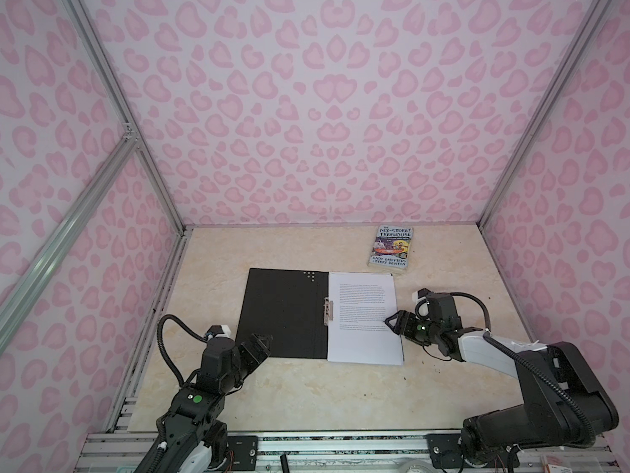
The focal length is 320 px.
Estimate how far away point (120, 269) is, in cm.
91.7
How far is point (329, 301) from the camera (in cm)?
101.4
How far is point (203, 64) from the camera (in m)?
0.837
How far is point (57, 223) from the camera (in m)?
0.694
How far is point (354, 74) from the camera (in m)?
0.866
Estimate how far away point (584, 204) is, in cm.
82.1
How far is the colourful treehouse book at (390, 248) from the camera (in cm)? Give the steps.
Real size ≈ 13.9 cm
Edges: (371, 243), (410, 252)
Size in the image = √((410 - 371)² + (252 - 243)²) = 40 px
Distance = focal length × real size / size in the image = 320 × 13.9 / 40 = 111.2 cm
